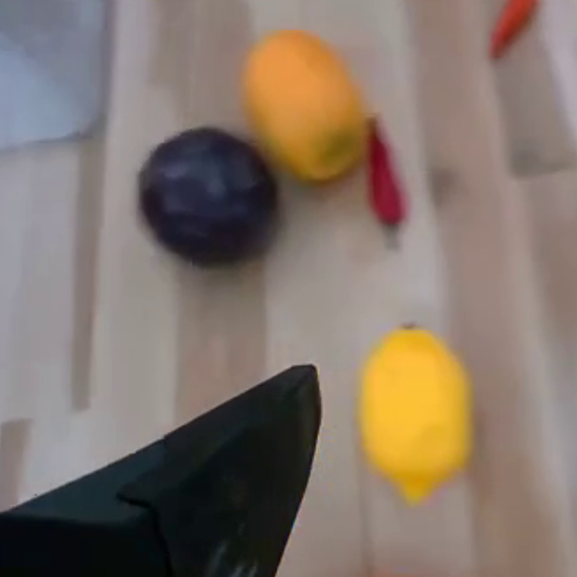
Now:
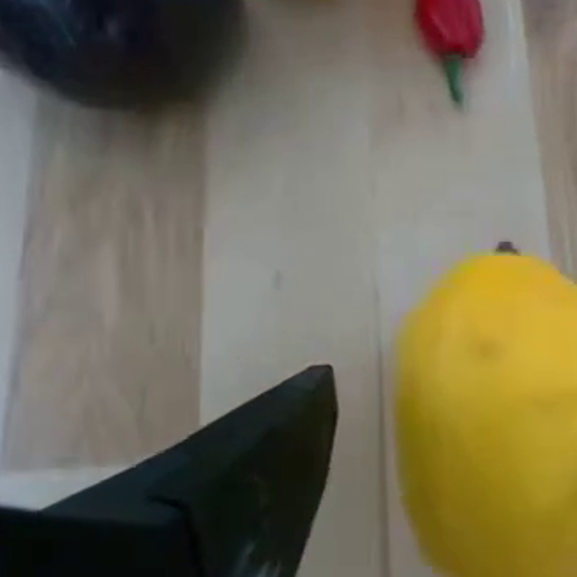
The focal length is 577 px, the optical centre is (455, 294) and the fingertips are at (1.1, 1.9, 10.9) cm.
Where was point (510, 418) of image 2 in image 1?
[401, 408]
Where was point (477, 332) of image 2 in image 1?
[387, 372]
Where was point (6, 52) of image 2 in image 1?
[164, 242]
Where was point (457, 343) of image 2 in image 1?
[382, 372]
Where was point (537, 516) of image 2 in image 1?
[408, 442]
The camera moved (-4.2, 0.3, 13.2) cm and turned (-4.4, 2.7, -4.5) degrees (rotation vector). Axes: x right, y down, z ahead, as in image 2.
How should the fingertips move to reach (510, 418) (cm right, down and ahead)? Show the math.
Match in image 1: (401, 408)
Lens distortion: small
Without the rotation = (401, 408) rotated by (4.4, -2.7, 4.5) degrees = (367, 358)
Shift in x = 367 - 510 = -143 px
Pixels from centre = 367 - 455 = -88 px
Depth = (focal length × move right - pixels from centre × move ahead) / shift = (577 × (-4.2) - (-88) × 13.2) / (-143) = (-2423.4 - (-1161.6)) / (-143) = -1261.8 / (-143) = 8.8 cm
Right of the camera = (x - centre x) × depth / focal length = (510 - 455) × 8.8 / 577 = 0.8 cm
Down from the camera = (y - centre y) × depth / focal length = (418 - 294) × 8.8 / 577 = 1.9 cm
Offset = (right, down, depth) - fingertips = (0.8, 1.9, 8.8) - (1.1, 1.9, 10.9) = (-0.3, 0.0, -2.1) cm
Would closing now pinch that exact spot? yes
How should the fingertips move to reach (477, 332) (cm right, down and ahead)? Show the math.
Match in image 1: (387, 372)
Lens distortion: small
Without the rotation = (387, 372) rotated by (4.4, -2.7, 4.5) degrees = (356, 321)
Shift in x = 356 - 477 = -121 px
Pixels from centre = 356 - 455 = -99 px
Depth = (focal length × move right - pixels from centre × move ahead) / shift = (577 × (-4.2) - (-99) × 13.2) / (-121) = (-2423.4 - (-1306.8)) / (-121) = -1116.6 / (-121) = 9.2 cm
Right of the camera = (x - centre x) × depth / focal length = (477 - 455) × 9.2 / 577 = 0.4 cm
Down from the camera = (y - centre y) × depth / focal length = (332 - 294) × 9.2 / 577 = 0.6 cm
Offset = (right, down, depth) - fingertips = (0.4, 0.6, 9.2) - (1.1, 1.9, 10.9) = (-0.7, -1.3, -1.7) cm
Would closing now pinch that exact spot? maybe
